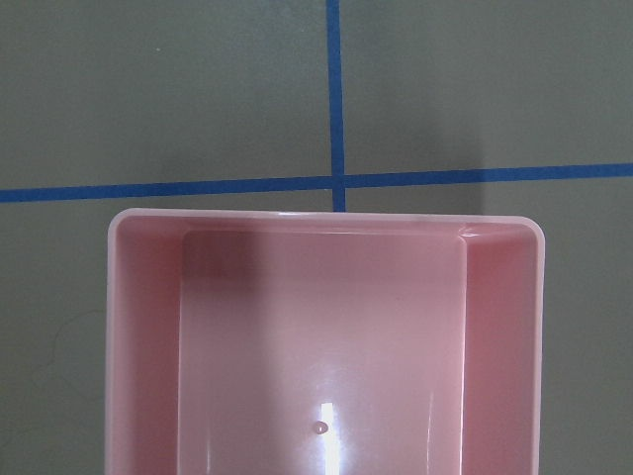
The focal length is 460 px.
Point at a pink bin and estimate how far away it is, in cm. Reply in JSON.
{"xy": [284, 343], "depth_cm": 35.3}
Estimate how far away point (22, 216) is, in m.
0.359
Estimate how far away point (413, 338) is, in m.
0.352
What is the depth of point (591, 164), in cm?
35.1
